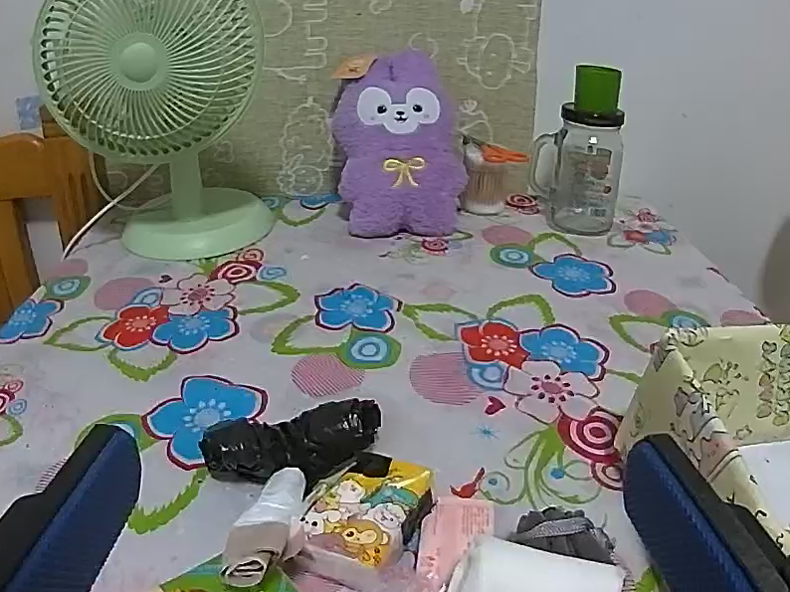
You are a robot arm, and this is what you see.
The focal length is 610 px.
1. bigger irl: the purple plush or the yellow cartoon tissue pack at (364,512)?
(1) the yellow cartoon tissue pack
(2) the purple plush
2
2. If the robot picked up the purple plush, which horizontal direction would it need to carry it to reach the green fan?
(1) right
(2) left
2
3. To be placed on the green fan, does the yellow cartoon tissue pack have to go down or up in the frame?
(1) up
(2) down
1
